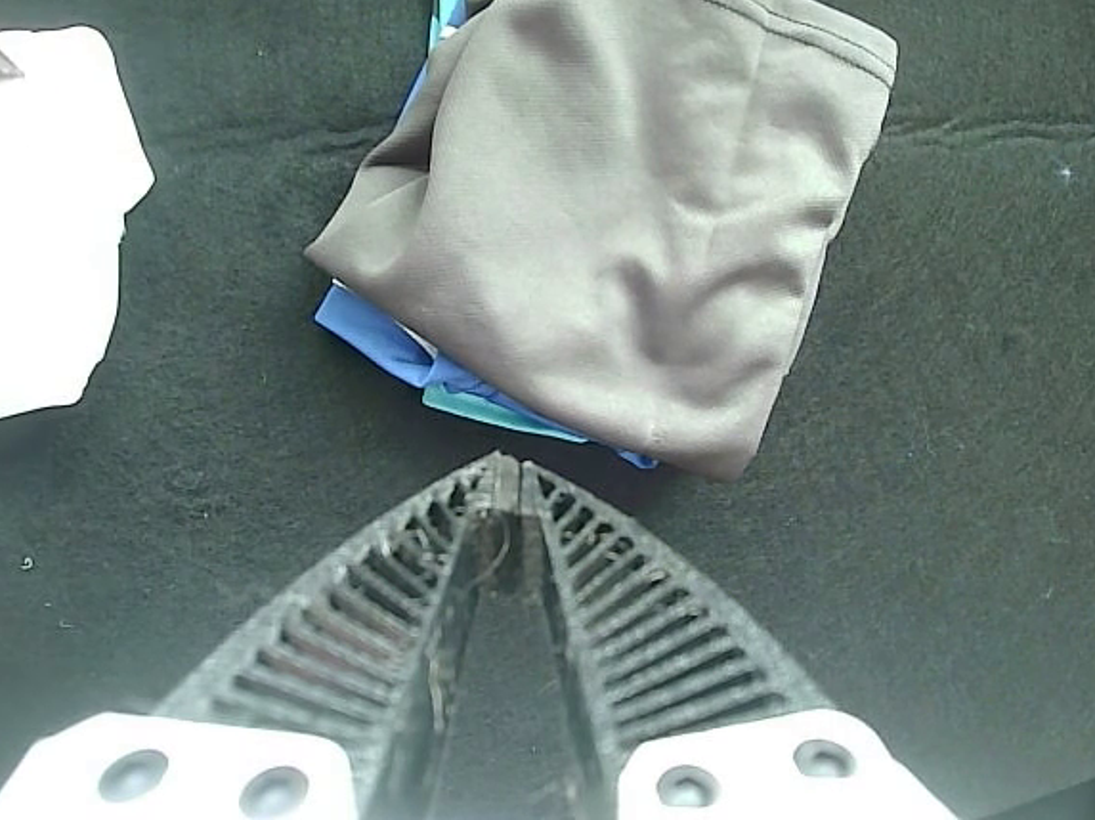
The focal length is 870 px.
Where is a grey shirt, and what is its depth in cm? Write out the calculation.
Position in the image: (641, 228)
Opposite edges: (429, 68), (818, 280)
Apparent size = sqrt((818 - 429)**2 + (280 - 68)**2) = 443 px
Real size ~ 15.2 cm
Distance = focal length * real size / apparent size = 870 * 15.2 / 443 = 29.9 cm
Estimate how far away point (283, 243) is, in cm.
31.2
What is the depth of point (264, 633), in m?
0.09
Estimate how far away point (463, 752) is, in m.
0.31
